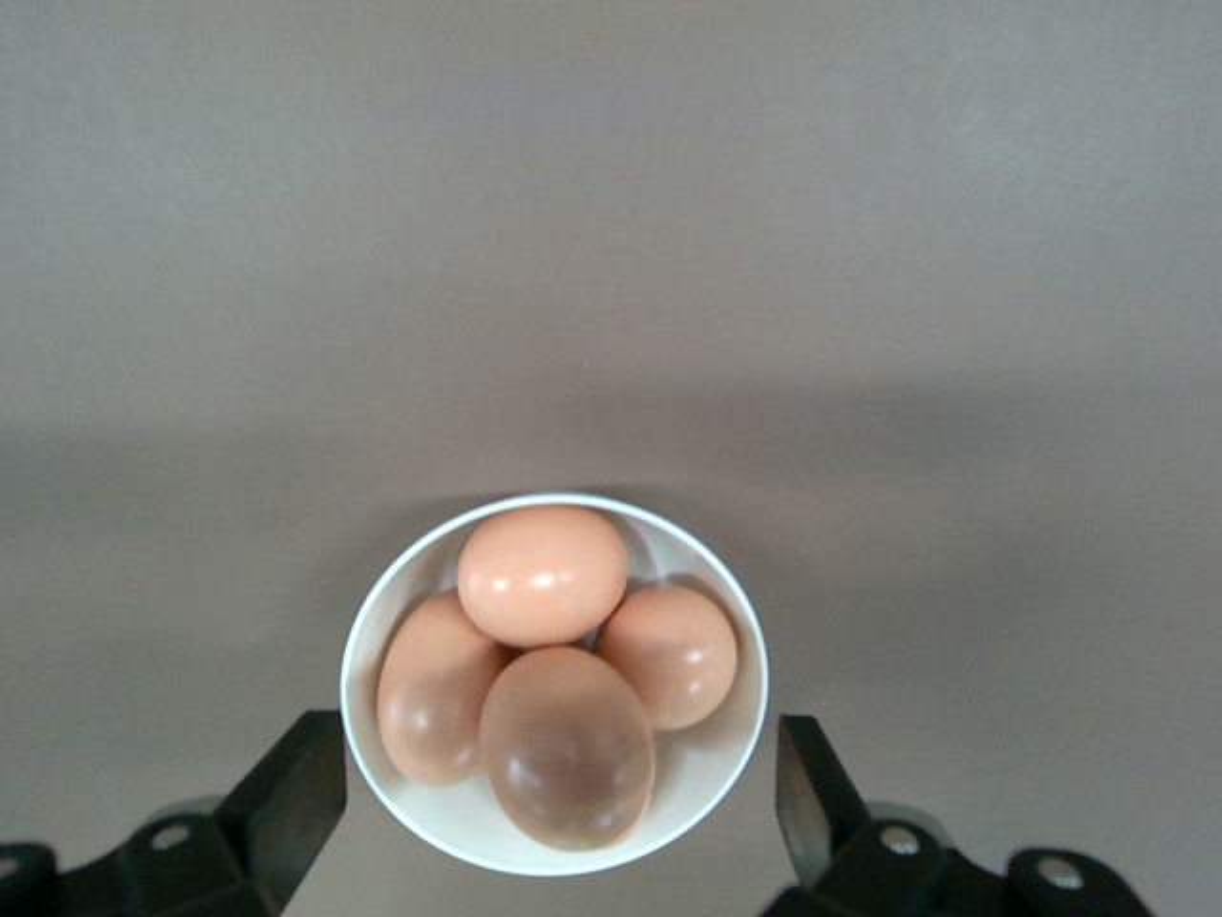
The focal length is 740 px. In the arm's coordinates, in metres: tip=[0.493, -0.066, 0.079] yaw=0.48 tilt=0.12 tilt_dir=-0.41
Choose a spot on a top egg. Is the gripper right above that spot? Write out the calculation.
Top egg: at (543, 575)
Spot straight below the gripper: (564, 661)
Offset right in the picture ~ -0.005 m
Offset up in the picture ~ 0.019 m
Picture right, in the arm's axes = (cos(yaw), sin(yaw)) = (cos(0.48), sin(0.48)) = (0.887, 0.462)
Picture up, in the arm's axes = (-sin(yaw), cos(yaw)) = (-0.462, 0.887)
Move = offset right * picture right + offset up * picture up = -0.005 * (0.887, 0.462) + 0.019 * (-0.462, 0.887) = (-0.013, 0.015) m
New position = tip + move = (0.493, -0.066) + (-0.013, 0.015) = (0.480, -0.051) m
Distance to move = sqrt((-0.013)**2 + 0.015**2) = 0.01985 m
Lined up (within 0.02 m)? 0.01985 < 0.02, so yes
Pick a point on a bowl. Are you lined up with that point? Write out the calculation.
Bowl: at (716, 784)
Spot straight below the gripper: (564, 661)
Offset right in the picture ~ 0.045 m
Offset up in the picture ~ -0.048 m
Picture right, in the arm's axes = (cos(yaw), sin(yaw)) = (cos(0.48), sin(0.48)) = (0.887, 0.462)
Picture up, in the arm's axes = (-sin(yaw), cos(yaw)) = (-0.462, 0.887)
Move = offset right * picture right + offset up * picture up = 0.045 * (0.887, 0.462) + (-0.048) * (-0.462, 0.887) = (0.062, -0.022) m
New position = tip + move = (0.493, -0.066) + (0.062, -0.022) = (0.555, -0.088) m
Distance to move = sqrt(0.062**2 + (-0.022)**2) = 0.066 m
Lined up (within 0.02 m)? 0.066 >= 0.02, so no
